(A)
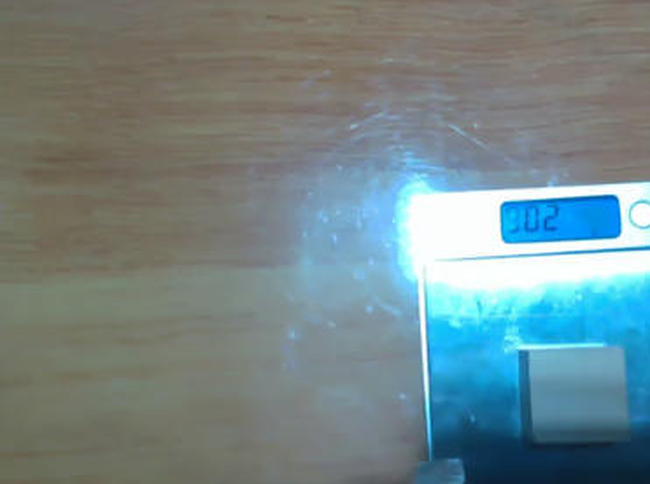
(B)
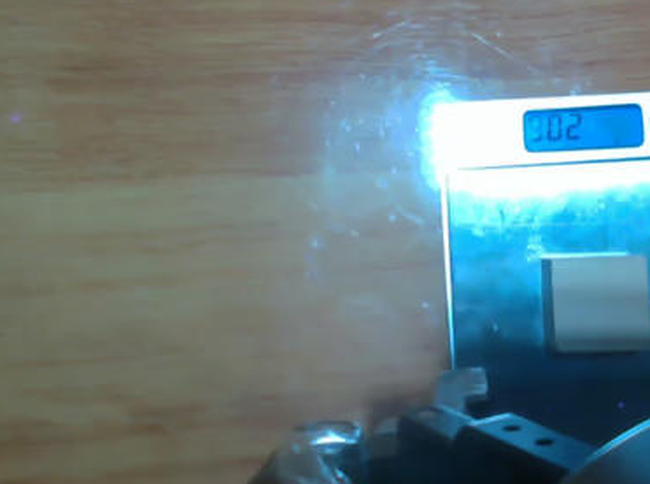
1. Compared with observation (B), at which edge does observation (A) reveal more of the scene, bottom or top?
Top
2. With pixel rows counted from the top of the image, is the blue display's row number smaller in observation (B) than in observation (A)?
Yes
